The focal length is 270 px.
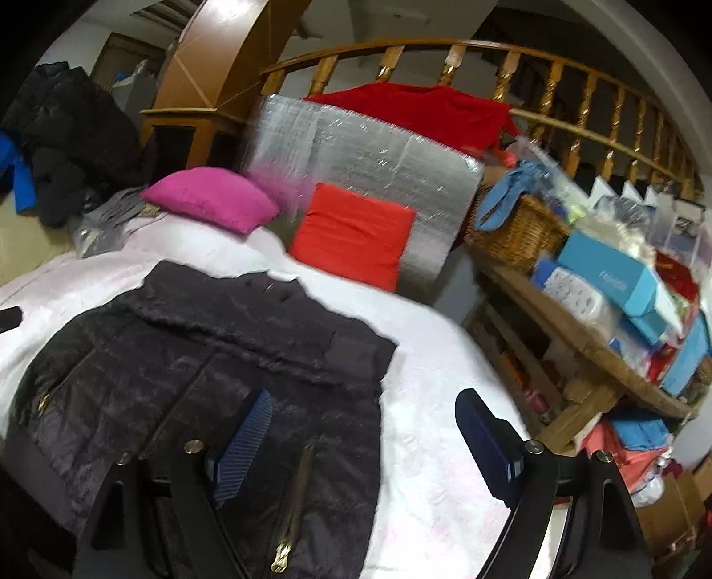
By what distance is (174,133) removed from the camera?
0.708 m

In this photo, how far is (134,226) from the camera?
0.581m

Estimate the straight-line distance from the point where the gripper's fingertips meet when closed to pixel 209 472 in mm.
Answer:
83

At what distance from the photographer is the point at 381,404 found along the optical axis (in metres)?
0.432

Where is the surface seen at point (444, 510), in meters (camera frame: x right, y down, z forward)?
(0.109, 0.259, 0.283)

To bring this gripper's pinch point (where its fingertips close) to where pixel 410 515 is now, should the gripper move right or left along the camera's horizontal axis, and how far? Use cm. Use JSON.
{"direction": "right", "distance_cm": 5.9}

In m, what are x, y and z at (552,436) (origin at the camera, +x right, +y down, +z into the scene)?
(0.486, 0.311, 0.524)

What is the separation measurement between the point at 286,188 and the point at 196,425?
1.018m

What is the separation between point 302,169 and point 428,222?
556 mm

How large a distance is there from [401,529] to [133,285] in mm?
653

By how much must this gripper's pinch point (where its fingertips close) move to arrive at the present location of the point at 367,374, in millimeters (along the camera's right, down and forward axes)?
(7, 53, 273)

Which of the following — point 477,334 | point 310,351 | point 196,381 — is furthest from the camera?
point 477,334

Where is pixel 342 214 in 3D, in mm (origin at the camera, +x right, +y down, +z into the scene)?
(-72, -368, 966)

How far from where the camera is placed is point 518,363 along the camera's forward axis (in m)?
0.937

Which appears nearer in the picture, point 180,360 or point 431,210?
point 180,360

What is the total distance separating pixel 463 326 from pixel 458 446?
2.877 feet

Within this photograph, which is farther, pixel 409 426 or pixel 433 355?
pixel 433 355

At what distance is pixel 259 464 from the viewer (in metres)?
0.250

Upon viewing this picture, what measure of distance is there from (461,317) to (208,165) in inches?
50.70

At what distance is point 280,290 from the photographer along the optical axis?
23.48 inches

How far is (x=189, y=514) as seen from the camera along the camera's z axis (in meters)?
0.043

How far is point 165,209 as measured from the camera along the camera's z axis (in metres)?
0.635

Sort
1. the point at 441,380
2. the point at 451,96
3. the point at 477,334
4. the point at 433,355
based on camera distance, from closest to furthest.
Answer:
the point at 441,380
the point at 433,355
the point at 451,96
the point at 477,334

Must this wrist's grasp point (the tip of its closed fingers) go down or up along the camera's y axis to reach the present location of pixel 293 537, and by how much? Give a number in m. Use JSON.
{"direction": "down", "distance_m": 0.175}

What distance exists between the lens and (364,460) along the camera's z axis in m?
0.297

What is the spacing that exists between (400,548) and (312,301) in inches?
20.03
